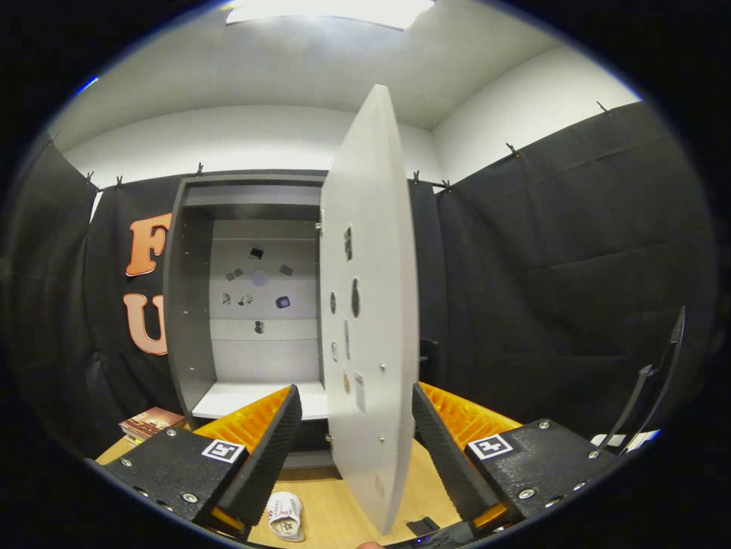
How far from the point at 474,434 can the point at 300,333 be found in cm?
71.5

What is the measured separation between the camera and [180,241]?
44.0 cm

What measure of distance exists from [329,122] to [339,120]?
0.097 meters

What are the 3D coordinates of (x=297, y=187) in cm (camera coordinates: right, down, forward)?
(-15.4, -23.1, 52.6)

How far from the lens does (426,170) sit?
1736 millimetres

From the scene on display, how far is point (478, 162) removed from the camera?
1.389 metres

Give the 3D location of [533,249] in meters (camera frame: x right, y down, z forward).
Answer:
(0.686, -0.123, 0.852)

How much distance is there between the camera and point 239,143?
3.874ft

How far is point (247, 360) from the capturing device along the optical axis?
666 millimetres

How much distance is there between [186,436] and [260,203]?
0.540 meters

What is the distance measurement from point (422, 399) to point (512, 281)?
3.378 feet

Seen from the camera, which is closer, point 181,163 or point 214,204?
point 214,204

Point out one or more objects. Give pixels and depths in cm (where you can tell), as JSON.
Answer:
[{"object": "white shoe", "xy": [285, 515]}, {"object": "pale shelf", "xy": [244, 396], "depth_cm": 53.0}, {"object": "wooden floor", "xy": [328, 496]}, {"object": "thin black stand", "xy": [655, 381]}, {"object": "grey shoe cabinet", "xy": [189, 305], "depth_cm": 50.1}, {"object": "black cloth wall", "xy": [549, 290], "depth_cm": 77.5}]

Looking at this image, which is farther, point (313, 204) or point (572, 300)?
point (572, 300)

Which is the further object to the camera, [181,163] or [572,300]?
[181,163]

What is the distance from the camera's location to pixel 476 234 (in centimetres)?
116.2

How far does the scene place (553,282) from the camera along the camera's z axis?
0.756 m

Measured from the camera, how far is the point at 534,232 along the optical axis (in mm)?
840
